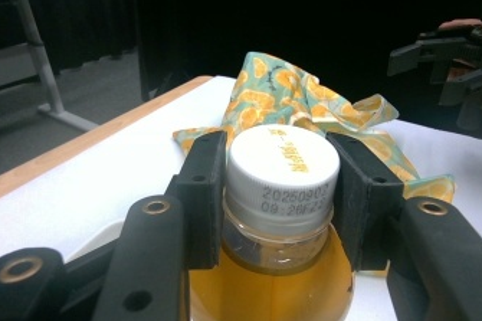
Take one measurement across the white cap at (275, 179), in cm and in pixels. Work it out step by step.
Actual size ≈ 3.0 cm
Edges: (228, 171), (335, 189)
Apparent size = √((335 - 228)² + (189 - 171)²) = 109 px
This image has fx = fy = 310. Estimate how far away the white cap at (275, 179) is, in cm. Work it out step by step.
Depth = focal length × actual size / apparent size = 310 × 3.0 / 109 = 8.5 cm
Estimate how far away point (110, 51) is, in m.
2.35
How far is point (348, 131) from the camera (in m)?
0.39
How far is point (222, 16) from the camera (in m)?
1.31
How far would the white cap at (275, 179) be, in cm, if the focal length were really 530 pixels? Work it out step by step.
Depth = focal length × actual size / apparent size = 530 × 3.0 / 109 = 14.6 cm
